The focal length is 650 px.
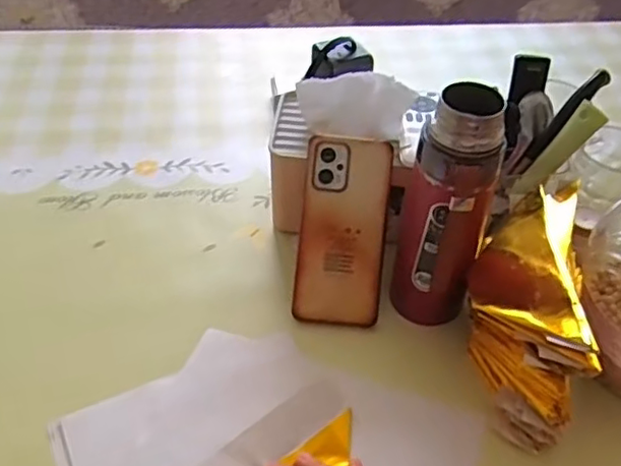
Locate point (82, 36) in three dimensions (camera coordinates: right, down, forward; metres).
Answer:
(-0.324, -0.281, 0.939)

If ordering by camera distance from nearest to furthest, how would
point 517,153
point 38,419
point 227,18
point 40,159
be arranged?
point 38,419
point 517,153
point 40,159
point 227,18

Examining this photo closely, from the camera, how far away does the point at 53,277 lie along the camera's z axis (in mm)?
615

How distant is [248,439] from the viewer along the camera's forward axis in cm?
47.8

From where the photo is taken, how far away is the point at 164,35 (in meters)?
0.938

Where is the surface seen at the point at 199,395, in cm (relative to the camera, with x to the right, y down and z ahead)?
(-8.5, 12.5, 50.4)

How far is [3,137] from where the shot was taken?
75.5cm

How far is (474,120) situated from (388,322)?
21.1cm

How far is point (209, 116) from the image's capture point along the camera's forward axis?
0.799 meters

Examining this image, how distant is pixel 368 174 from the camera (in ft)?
1.849

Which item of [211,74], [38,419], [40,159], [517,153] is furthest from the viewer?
[211,74]

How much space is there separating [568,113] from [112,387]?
468mm

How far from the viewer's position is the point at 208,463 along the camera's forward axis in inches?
18.38

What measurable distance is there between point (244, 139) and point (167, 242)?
173 mm

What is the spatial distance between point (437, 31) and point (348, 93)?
0.432 m

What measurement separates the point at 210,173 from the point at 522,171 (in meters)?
0.334

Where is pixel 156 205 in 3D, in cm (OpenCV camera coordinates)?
(-16.1, -2.9, 68.4)

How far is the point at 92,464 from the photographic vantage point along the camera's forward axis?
1.559 ft

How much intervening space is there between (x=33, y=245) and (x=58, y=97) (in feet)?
0.858

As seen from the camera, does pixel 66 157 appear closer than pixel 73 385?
No

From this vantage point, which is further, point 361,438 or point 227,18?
point 227,18

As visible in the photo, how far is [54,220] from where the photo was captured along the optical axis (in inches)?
26.01

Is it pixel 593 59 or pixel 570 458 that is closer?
pixel 570 458
